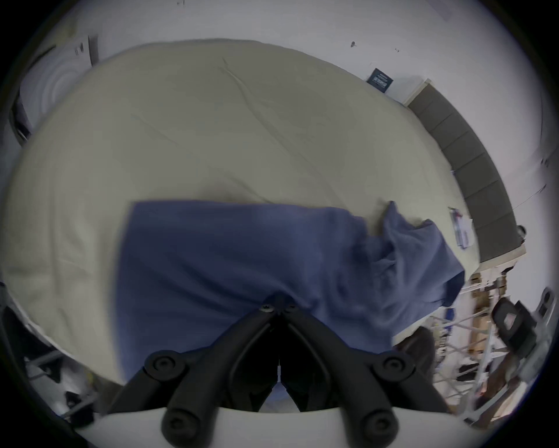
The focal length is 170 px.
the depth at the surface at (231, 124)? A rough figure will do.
Roughly 15 cm.
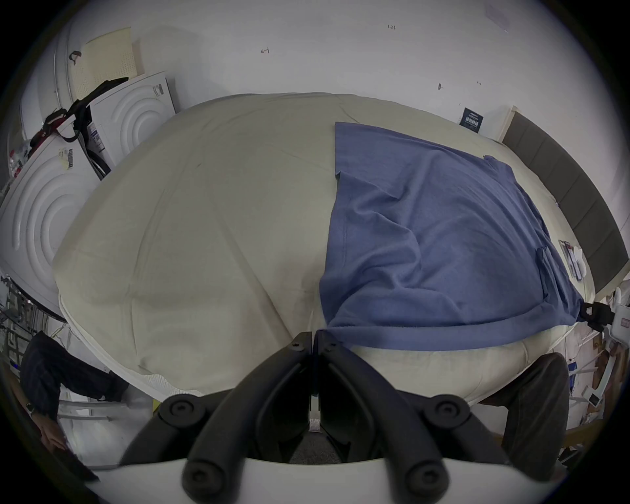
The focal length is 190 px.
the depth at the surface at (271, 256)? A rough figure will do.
Roughly 20 cm.
